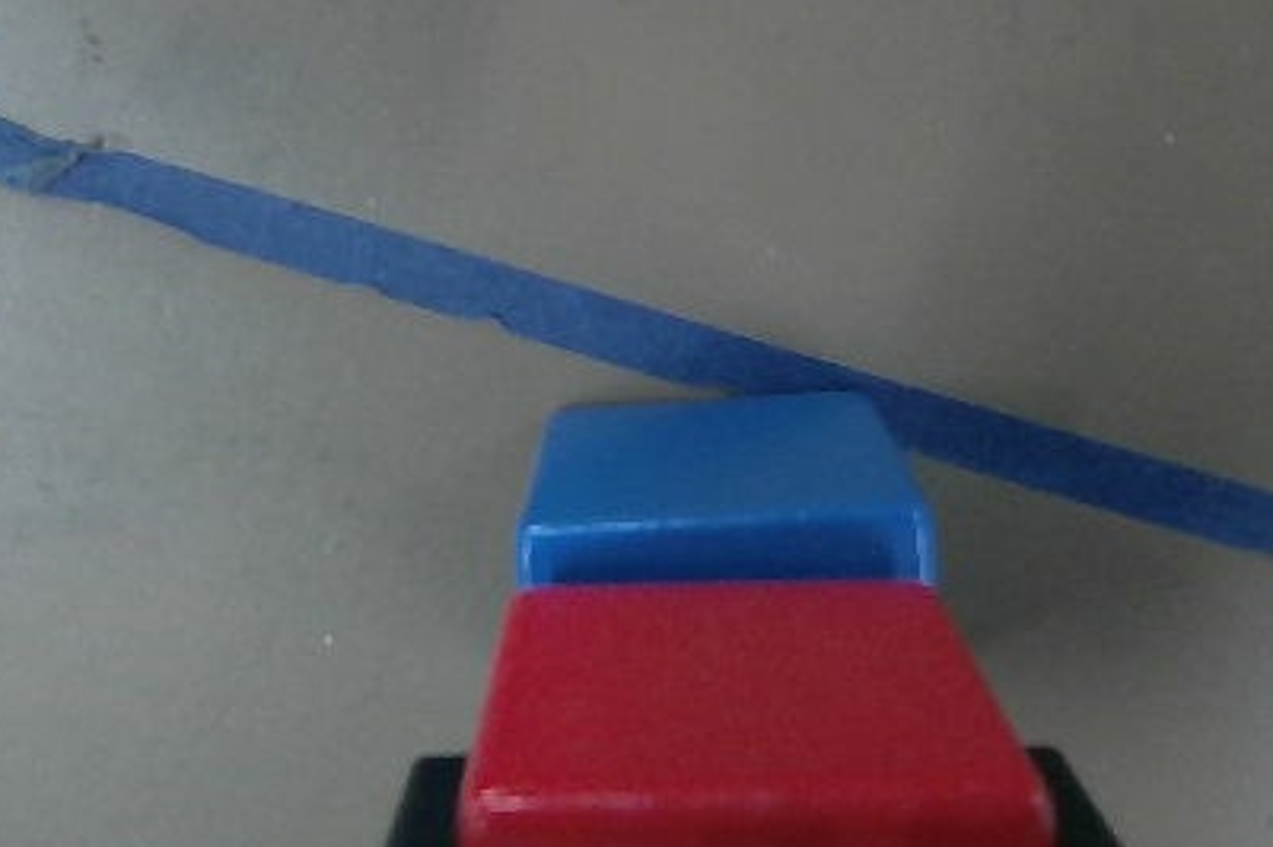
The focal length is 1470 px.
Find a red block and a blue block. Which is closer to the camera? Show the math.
Red block: pixel (762, 832), depth ≈ 12.7 cm
Blue block: pixel (768, 488), depth ≈ 18.1 cm
Depths: 12.7 < 18.1
Closer: red block
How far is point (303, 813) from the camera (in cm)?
23.7
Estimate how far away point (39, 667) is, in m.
0.232
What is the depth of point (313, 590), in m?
0.229
